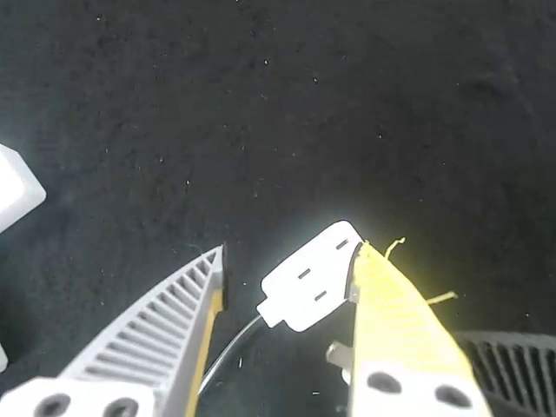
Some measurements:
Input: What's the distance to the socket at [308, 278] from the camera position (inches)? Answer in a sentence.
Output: Seen from the camera, the socket at [308, 278] lies at a depth of 7.1 inches.
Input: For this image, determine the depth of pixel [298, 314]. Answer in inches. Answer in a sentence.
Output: From the look of it, pixel [298, 314] is 7.0 inches from the camera.
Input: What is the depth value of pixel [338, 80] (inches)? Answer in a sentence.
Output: Pixel [338, 80] is at a depth of 8.8 inches.
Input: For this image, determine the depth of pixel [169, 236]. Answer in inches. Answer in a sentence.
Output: The distance between the lens and pixel [169, 236] is 7.6 inches.
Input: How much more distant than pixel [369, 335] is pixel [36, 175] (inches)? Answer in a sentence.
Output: Subtracting the depth of pixel [369, 335] from that of pixel [36, 175] gives 4.1 inches.
